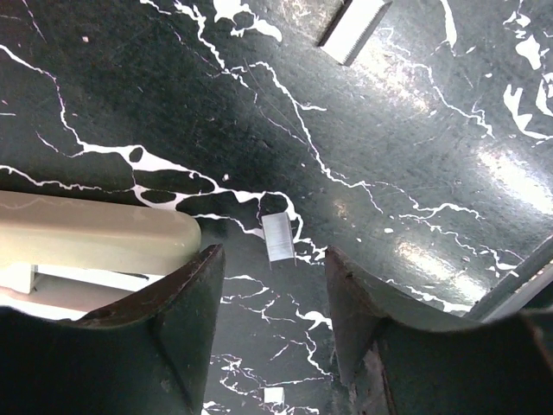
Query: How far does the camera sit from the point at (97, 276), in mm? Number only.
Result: 137
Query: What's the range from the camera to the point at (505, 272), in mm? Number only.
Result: 188
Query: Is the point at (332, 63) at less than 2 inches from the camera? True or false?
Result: False
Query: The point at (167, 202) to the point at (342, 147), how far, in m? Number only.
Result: 0.080
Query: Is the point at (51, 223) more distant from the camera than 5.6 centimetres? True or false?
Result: True
